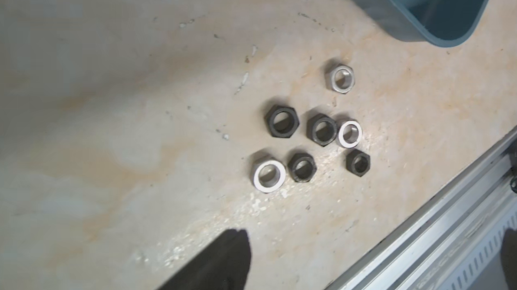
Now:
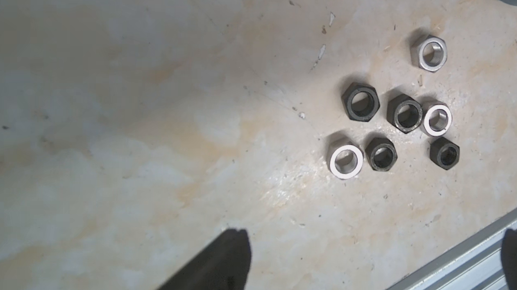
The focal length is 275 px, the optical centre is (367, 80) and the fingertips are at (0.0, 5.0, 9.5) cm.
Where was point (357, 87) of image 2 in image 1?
[278, 108]
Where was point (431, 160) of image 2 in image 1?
[348, 169]
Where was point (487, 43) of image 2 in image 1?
[387, 70]
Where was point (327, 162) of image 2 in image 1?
[250, 179]
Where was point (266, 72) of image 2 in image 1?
[190, 97]
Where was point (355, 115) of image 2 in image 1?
[277, 133]
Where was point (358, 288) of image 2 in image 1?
out of view
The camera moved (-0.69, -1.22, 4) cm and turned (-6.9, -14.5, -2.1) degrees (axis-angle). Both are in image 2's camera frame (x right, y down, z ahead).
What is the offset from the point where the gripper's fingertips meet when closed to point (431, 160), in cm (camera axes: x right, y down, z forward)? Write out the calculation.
In image 1: (348, 169)
Lens distortion: small
Without the rotation = (348, 169) rotated by (6.9, 14.5, 2.1) degrees = (415, 135)
Shift in y = 135 - 160 = -25 px
Pixels from centre = 135 - 80 = 55 px
Depth = (focal length * move down - pixels from centre * move ahead) / shift = (275 * (-1.22) - 55 * 4) / (-25) = (-335.5 - 220) / (-25) = -555.5 / (-25) = 22.2 cm
Right of the camera ~ 5.2 cm
Down from the camera ~ 6.0 cm
Offset = (right, down, depth) - fingertips = (5.2, 6.0, 22.2) - (0.0, 5.0, 9.5) = (5.2, 1.0, 12.7) cm
If I closed now, would that point be between the fingertips? no
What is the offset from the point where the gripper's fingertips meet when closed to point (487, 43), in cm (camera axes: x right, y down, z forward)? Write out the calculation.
In image 1: (387, 70)
Lens distortion: small
Without the rotation = (387, 70) rotated by (6.9, 14.5, 2.1) degrees = (462, 37)
Shift in x = 462 - 487 = -25 px
Pixels from centre = 462 - 367 = 95 px
Depth = (focal length * move right - pixels from centre * move ahead) / shift = (275 * (-0.69) - 95 * 4) / (-25) = (-189.75 - 380) / (-25) = -569.75 / (-25) = 22.8 cm
Right of the camera ~ 9.9 cm
Down from the camera ~ -2.9 cm
Offset = (right, down, depth) - fingertips = (9.9, -2.9, 22.8) - (0.0, 5.0, 9.5) = (9.9, -7.9, 13.3) cm
If I closed now, would that point be between the fingertips? no
